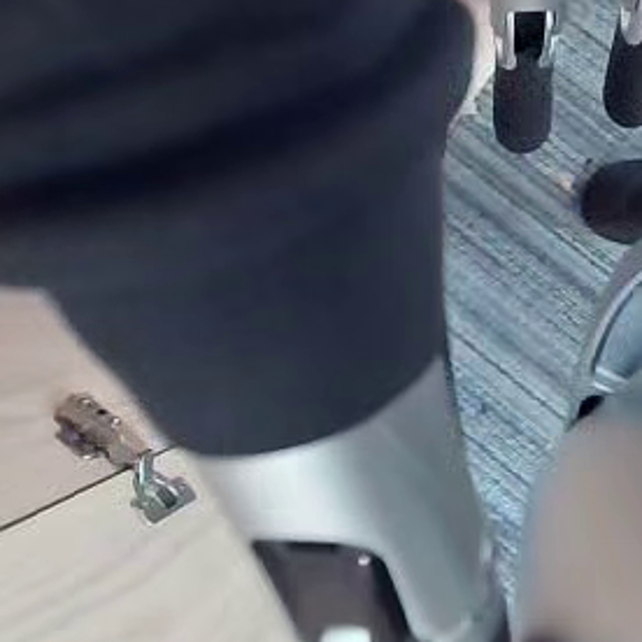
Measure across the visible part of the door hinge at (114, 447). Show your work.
True size ≈ 10.5 cm
Edge pixels: (63, 399), (180, 508)
Size in the image = √((180 - 63)² + (508 - 399)²) = 160 px
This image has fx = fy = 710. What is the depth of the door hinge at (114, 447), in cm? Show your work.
Depth = focal length × true size / size in the image = 710 × 10.5 / 160 = 46.6 cm
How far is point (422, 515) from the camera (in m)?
0.07
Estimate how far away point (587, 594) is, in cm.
8.7
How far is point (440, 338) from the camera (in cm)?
6.9
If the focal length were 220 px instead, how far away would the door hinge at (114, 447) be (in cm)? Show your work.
Depth = focal length × true size / size in the image = 220 × 10.5 / 160 = 14.4 cm
